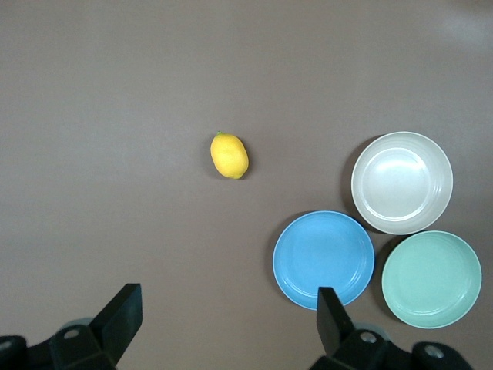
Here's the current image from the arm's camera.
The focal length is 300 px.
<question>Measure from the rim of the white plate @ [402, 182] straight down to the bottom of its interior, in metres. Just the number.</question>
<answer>0.015</answer>
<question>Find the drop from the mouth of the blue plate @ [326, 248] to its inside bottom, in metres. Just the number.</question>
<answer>0.016</answer>
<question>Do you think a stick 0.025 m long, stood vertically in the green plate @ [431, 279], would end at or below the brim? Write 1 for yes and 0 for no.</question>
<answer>0</answer>
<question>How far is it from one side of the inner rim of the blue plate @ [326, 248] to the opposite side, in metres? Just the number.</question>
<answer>0.183</answer>
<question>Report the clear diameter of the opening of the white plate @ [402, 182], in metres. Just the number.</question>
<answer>0.184</answer>
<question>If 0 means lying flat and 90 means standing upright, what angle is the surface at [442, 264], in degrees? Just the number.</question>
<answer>3</answer>
